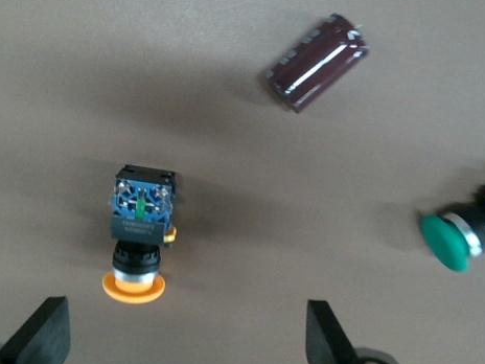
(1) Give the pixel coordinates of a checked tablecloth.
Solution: I can't find the checked tablecloth in this picture.
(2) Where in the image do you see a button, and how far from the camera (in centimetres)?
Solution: (137, 233), 23.5 cm
